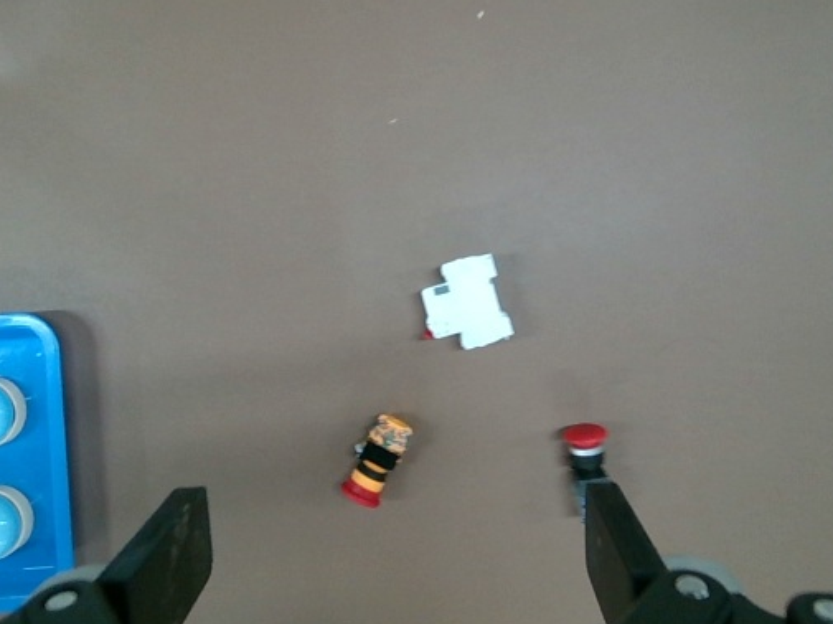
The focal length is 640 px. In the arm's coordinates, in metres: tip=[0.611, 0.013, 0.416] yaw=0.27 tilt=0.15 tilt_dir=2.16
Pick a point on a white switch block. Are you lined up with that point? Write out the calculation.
White switch block: pixel (462, 306)
Going straight down, the gripper lands at: (446, 341)
Gap right in the image ~ 0.017 m
Gap up in the image ~ 0.034 m
Image right, in the arm's axes = (cos(yaw), sin(yaw)) = (cos(0.27), sin(0.27)) = (0.964, 0.267)
Image up, in the arm's axes = (-sin(yaw), cos(yaw)) = (-0.267, 0.964)
Move = gap right * image right + gap up * image up = 0.017 * (0.964, 0.267) + 0.034 * (-0.267, 0.964) = (0.007, 0.037) m
Goal = tip + move = (0.611, 0.013) + (0.007, 0.037) = (0.618, 0.050) m
Distance to move = sqrt(0.007**2 + 0.037**2) = 0.038 m
Lined up (within 0.02 m)? 0.038 >= 0.02, so no
